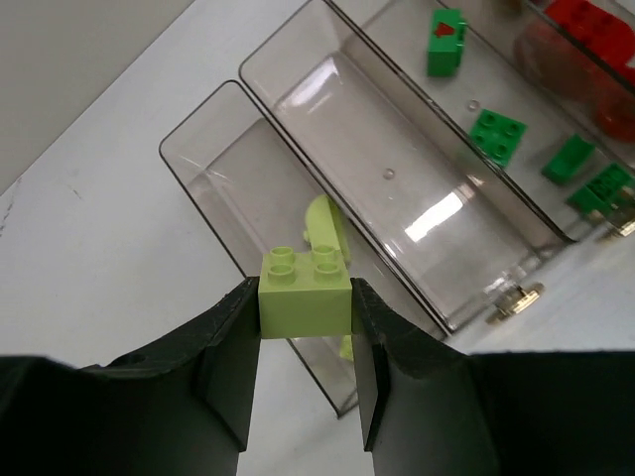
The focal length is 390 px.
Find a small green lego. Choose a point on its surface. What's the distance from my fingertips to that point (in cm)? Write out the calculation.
Where the fingertips would meet: at (305, 285), depth: about 14.9 cm
Small green lego: at (497, 133), depth: about 25.8 cm
Forward = object depth - fingertip depth = 25.8 - 14.9 = 10.9 cm
Right of the fingertips: about 12.4 cm
Down from the fingertips: about -9.0 cm
Straight-line distance = sqrt(forward^2 + right^2 + down^2) = sqrt(10.9^2 + 12.4^2 + (-9.0)^2) = 18.8 cm
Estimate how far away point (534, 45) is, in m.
0.245
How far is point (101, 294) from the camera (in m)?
0.350
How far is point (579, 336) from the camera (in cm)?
25.0
